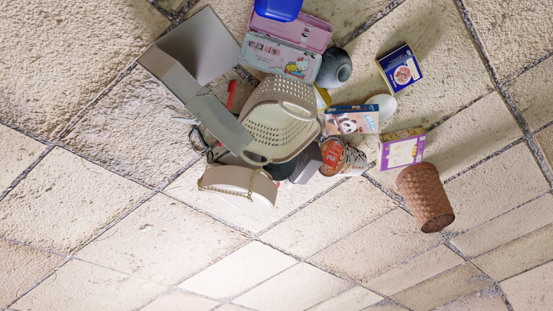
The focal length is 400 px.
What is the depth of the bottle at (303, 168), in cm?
124.7
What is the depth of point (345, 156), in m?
1.173
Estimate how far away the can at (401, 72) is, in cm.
103.8
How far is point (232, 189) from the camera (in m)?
1.105
